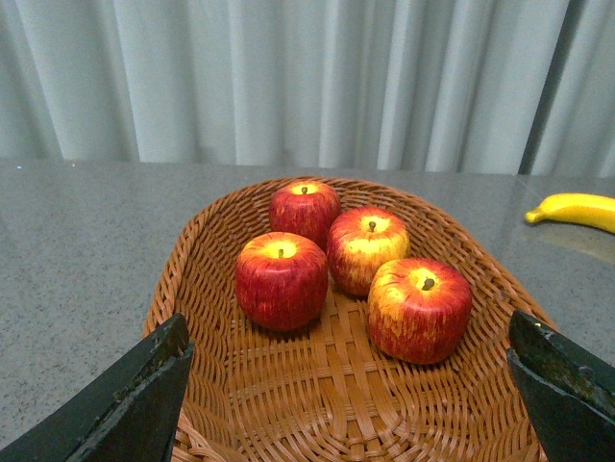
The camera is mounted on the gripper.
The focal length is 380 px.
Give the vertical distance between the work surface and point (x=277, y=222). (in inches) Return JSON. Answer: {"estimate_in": 2.3}
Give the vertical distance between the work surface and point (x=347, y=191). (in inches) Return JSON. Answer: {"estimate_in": 2.4}
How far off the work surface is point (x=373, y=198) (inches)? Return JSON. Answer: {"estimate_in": 2.2}
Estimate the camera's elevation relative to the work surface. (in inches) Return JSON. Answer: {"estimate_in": 8.7}
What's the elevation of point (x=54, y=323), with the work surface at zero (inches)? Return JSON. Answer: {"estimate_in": 0.0}
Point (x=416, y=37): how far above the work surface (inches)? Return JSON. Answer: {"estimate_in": 8.0}
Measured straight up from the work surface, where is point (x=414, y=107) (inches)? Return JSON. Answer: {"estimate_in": 3.9}
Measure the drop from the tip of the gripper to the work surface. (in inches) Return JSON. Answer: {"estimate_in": 6.0}
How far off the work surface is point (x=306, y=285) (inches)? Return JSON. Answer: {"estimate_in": 2.5}
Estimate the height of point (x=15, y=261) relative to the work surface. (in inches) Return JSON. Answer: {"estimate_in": 0.0}
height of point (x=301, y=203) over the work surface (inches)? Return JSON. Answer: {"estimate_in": 3.0}
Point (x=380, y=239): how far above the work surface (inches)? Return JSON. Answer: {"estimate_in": 2.8}
